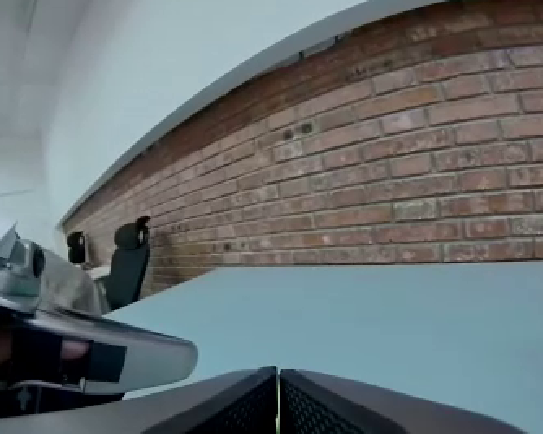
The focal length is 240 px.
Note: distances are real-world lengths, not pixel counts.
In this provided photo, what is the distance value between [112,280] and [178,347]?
1.335 m

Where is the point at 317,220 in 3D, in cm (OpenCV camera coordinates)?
(14.5, 0.9, 75.9)

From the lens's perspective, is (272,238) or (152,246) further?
(152,246)

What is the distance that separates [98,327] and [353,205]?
677 millimetres

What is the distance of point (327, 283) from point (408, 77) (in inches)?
22.69

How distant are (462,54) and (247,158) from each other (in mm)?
724

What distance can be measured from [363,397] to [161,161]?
4.441 ft

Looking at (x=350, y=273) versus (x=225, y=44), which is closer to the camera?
(x=350, y=273)

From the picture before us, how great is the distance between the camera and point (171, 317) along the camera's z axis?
54.8 cm

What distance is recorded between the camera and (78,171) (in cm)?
178.2

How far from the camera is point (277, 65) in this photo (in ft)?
2.440

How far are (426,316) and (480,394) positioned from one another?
0.185 meters

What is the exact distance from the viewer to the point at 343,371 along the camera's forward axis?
263 mm

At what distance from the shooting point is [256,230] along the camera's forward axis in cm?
91.1

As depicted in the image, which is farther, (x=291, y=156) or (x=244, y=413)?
(x=291, y=156)

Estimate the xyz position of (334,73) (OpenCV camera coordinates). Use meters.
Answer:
(0.178, -0.421, 0.664)

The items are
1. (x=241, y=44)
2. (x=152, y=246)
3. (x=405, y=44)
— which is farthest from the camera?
(x=152, y=246)

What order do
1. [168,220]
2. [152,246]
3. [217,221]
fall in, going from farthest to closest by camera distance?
[152,246] > [168,220] > [217,221]

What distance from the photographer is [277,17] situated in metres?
0.594

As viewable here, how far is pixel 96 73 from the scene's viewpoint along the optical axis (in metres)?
1.347

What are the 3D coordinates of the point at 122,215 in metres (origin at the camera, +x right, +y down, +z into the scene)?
(-1.074, -0.030, 1.635)

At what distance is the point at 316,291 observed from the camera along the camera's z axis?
0.554 meters

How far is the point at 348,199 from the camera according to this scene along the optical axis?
0.691 m
